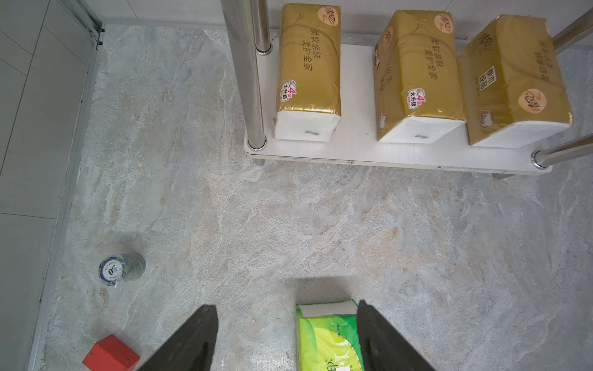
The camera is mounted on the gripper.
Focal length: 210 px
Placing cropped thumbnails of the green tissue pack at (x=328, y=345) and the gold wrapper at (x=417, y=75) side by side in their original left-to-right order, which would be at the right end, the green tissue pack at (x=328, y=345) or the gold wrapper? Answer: the gold wrapper
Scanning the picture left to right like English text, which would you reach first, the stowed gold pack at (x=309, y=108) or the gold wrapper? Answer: the stowed gold pack
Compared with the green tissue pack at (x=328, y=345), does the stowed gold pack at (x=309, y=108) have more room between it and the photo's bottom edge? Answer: yes
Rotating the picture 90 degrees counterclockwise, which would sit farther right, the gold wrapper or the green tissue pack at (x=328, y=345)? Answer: the green tissue pack
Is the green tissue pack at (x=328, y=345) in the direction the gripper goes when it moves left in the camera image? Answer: no
